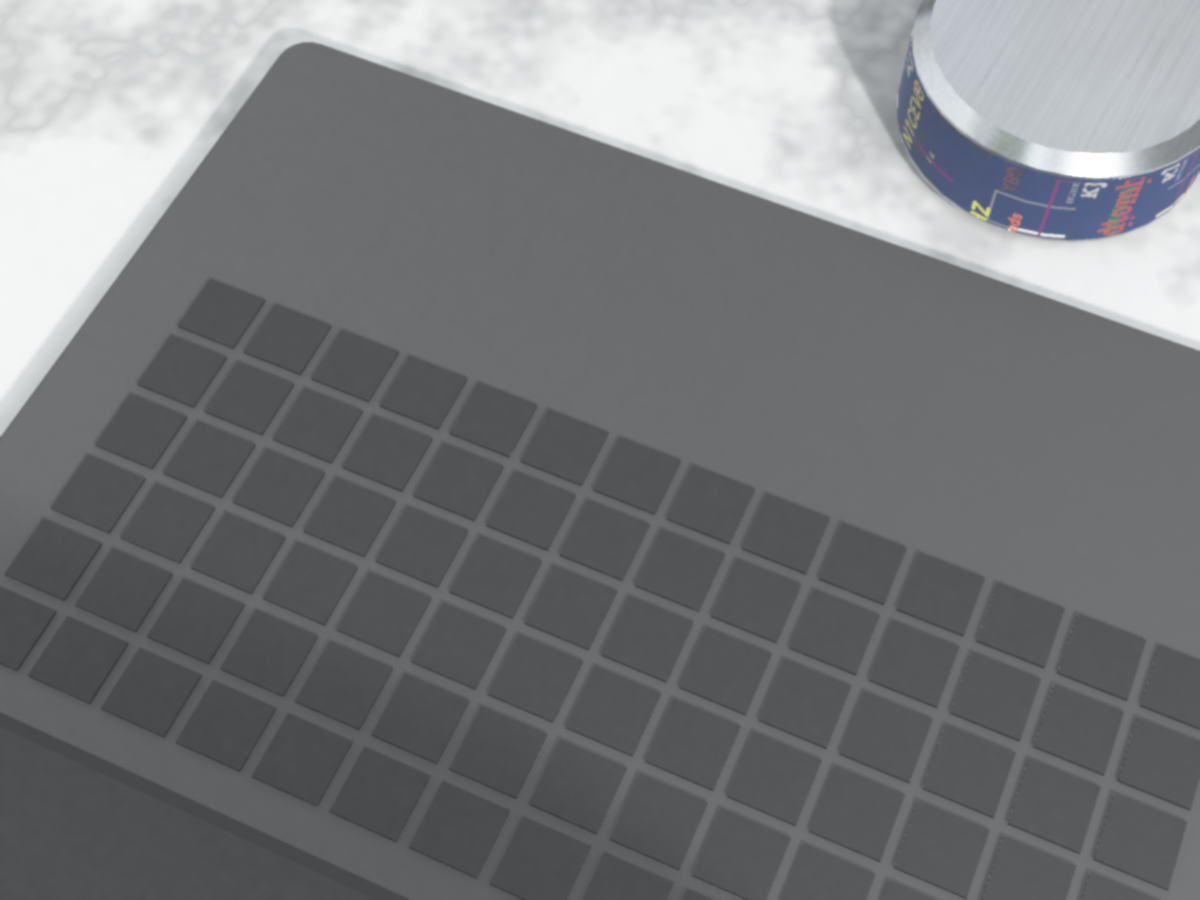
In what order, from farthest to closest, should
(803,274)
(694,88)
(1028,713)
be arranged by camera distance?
(694,88), (803,274), (1028,713)

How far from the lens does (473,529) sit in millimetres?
402

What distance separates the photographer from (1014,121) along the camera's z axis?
0.437 m

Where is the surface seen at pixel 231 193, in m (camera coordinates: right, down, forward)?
(-0.097, -0.068, 0.453)

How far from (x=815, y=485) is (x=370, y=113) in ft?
0.532

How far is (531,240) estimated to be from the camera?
0.446 meters

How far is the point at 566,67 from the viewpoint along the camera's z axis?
0.492 m

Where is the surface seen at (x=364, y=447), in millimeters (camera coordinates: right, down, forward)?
(-57, -1, 412)

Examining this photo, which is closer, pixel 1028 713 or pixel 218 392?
pixel 1028 713

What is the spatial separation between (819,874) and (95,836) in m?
0.147

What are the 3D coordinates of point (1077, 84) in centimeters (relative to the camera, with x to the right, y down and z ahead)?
(12.3, -9.4, 44.4)

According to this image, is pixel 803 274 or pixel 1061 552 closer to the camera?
pixel 1061 552

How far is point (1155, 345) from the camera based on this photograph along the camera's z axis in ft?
1.413

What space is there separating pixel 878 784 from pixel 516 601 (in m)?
0.090

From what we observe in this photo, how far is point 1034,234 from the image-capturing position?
0.456 metres

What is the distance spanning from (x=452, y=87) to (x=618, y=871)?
235 millimetres

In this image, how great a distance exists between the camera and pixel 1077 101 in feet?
1.447

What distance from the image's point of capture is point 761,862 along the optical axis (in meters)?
0.361

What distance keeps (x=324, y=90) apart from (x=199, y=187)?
0.046 metres

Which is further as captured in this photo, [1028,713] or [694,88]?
[694,88]

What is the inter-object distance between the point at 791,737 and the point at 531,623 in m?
0.063

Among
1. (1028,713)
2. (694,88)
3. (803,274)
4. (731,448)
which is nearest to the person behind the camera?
(1028,713)

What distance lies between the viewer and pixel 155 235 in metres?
0.445
